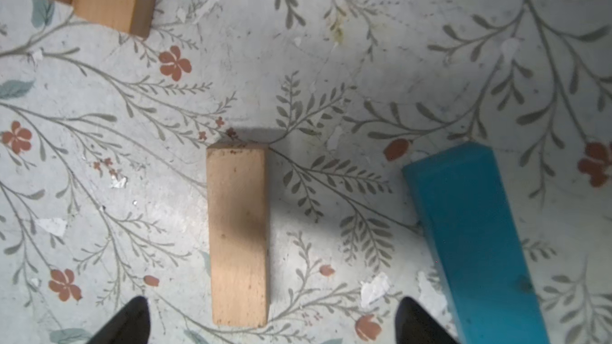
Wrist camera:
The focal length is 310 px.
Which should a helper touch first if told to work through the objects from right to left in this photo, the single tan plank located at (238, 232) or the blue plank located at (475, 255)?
the blue plank
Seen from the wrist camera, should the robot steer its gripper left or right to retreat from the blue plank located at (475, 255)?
left
